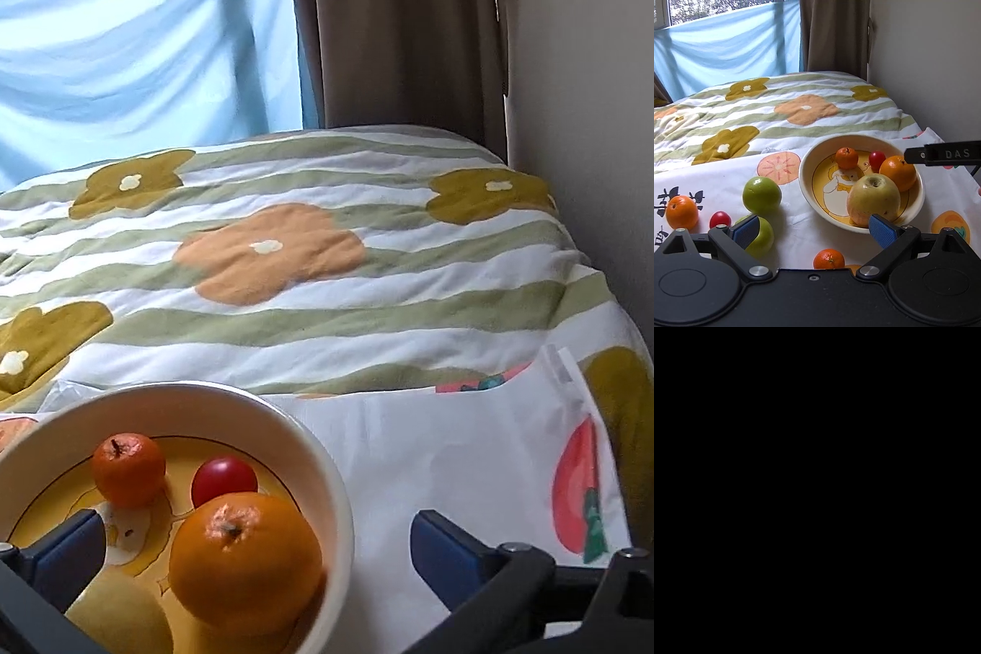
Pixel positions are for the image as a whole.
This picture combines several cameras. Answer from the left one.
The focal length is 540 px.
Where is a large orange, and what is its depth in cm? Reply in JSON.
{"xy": [246, 560], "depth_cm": 19.0}
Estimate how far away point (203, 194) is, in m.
0.98
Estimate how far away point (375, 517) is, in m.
0.25
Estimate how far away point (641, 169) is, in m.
0.65
